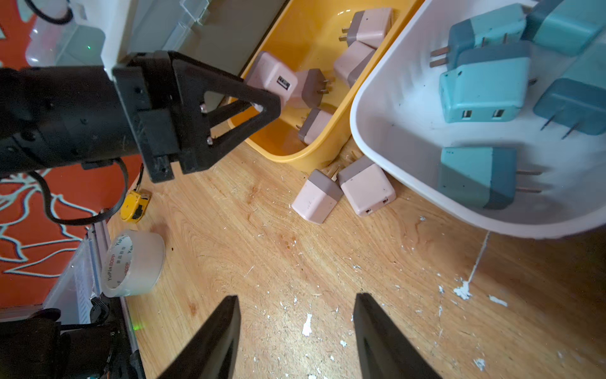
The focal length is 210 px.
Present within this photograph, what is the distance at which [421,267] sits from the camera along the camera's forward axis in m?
0.185

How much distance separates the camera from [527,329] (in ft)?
0.480

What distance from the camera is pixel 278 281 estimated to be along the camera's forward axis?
246 millimetres

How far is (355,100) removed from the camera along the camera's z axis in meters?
0.189

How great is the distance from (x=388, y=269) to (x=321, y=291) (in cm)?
7.0

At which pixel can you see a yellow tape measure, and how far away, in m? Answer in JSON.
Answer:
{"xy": [135, 205], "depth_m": 0.417}

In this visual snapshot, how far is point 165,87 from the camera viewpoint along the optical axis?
0.136 m

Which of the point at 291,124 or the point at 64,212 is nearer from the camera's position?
the point at 291,124

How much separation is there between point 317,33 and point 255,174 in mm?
223

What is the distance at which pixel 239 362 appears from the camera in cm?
24.0

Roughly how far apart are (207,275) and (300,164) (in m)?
0.207

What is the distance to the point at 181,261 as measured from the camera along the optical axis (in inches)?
13.20

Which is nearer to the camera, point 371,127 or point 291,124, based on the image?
point 371,127

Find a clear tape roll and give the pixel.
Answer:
(134, 262)

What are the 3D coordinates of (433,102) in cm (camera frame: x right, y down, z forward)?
(14.1, -7.8, 21.7)

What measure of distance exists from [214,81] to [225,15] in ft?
0.885

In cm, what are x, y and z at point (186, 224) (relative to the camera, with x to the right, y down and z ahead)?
(-18.3, 6.3, 35.5)

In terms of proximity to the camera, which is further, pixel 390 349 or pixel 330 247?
pixel 330 247

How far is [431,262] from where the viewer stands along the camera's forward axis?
0.183 meters
